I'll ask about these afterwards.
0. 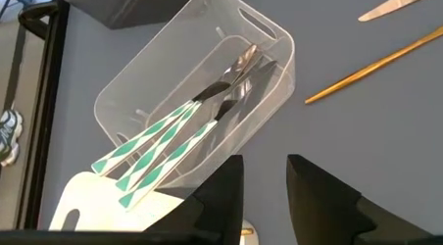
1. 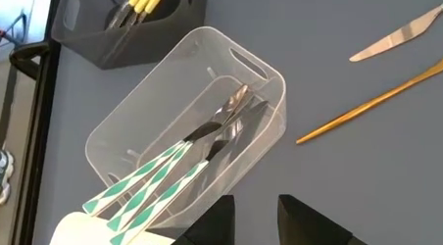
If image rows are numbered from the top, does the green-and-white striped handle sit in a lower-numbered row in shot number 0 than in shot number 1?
yes
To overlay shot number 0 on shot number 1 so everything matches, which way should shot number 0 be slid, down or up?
down
